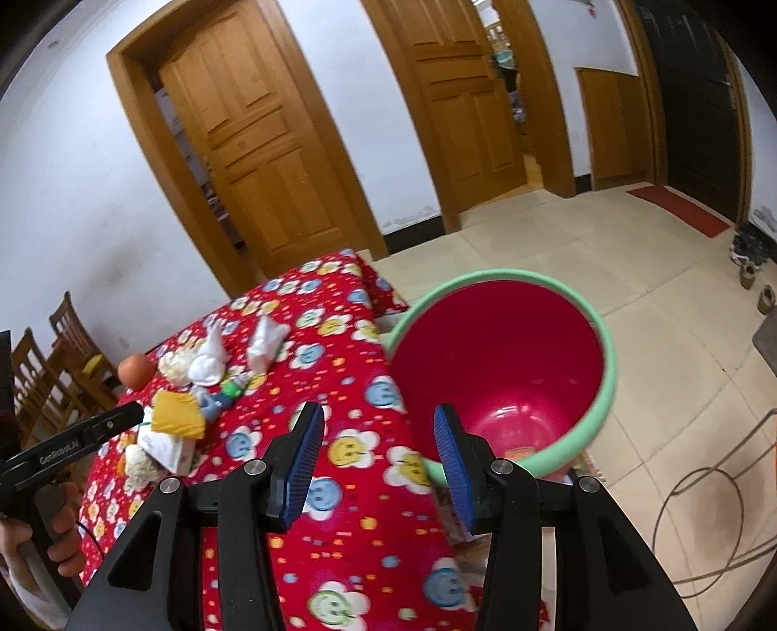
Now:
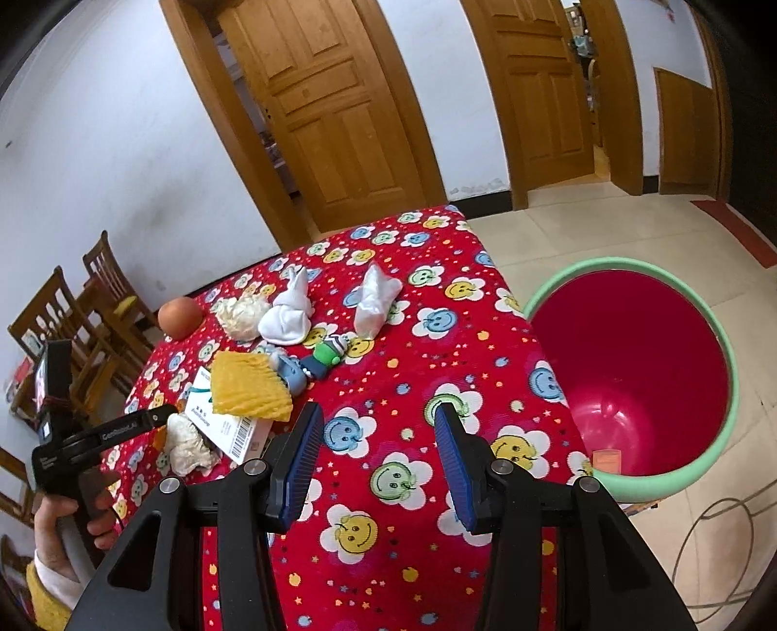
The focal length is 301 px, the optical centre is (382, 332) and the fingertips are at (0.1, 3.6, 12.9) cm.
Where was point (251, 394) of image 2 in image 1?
[176, 419]
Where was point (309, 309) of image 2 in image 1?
[224, 356]
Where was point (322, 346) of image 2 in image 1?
[228, 383]
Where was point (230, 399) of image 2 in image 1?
[161, 422]
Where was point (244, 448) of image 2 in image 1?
[177, 461]
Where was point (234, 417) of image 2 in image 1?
[168, 438]
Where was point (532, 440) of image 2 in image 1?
[364, 438]
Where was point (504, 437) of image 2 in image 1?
[342, 438]
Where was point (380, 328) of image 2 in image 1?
[268, 365]
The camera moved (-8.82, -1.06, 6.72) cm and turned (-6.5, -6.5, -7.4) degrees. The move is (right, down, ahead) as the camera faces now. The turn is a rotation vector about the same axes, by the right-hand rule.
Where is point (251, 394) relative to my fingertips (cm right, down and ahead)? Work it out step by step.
Same point in image 1: (176, 419)
Lens distortion: too large to triangulate
Estimated depth ≈ 19.0 cm
Right of the camera ≈ -9.0 cm
Down from the camera ≈ 4.3 cm
Offset = (right, down, depth) - fingertips = (-9.0, 4.3, 19.0) - (0.1, 3.6, 12.9) = (-9.1, 0.7, 6.1) cm
Between the fingers? no
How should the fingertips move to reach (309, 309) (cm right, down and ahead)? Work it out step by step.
Same point in image 1: (224, 356)
Lens distortion: too large to triangulate
Estimated depth ≈ 30.1 cm
Right of the camera ≈ -7.5 cm
Down from the camera ≈ -2.3 cm
Offset = (right, down, depth) - fingertips = (-7.5, -2.3, 30.1) - (0.1, 3.6, 12.9) = (-7.6, -5.9, 17.2) cm
Between the fingers? no
